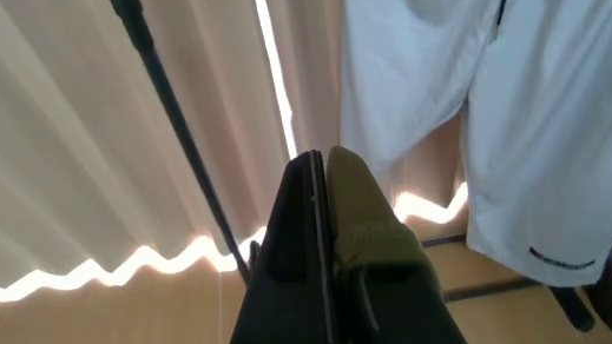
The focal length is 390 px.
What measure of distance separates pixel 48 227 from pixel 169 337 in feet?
1.396

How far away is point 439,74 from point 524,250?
380 millimetres

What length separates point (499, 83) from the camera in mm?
560

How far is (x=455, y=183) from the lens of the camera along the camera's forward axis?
3.551 ft

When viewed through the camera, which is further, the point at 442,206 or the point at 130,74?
the point at 442,206

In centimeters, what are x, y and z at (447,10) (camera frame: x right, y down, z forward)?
(20.3, -23.5, 57.5)

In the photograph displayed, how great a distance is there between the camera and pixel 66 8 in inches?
24.92

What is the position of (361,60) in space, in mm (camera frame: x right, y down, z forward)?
(94, -195, 692)

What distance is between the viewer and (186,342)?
1003mm

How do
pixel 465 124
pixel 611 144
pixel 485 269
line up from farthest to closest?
pixel 485 269, pixel 465 124, pixel 611 144

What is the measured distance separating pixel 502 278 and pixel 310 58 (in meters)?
0.737

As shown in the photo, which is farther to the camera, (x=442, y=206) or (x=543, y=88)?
(x=442, y=206)

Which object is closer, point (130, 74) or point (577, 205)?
point (577, 205)

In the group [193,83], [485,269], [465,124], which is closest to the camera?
[465,124]

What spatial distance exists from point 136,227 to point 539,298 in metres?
1.057

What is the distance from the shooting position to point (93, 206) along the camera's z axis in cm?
100.4

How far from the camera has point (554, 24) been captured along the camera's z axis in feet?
1.554

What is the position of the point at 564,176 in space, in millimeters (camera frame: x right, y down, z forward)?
(384, 7, 591)

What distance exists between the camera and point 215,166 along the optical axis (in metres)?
0.935

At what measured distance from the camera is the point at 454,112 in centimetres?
65.9

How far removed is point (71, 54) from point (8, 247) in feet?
2.228

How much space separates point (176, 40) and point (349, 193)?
700 mm

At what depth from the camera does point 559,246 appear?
675mm
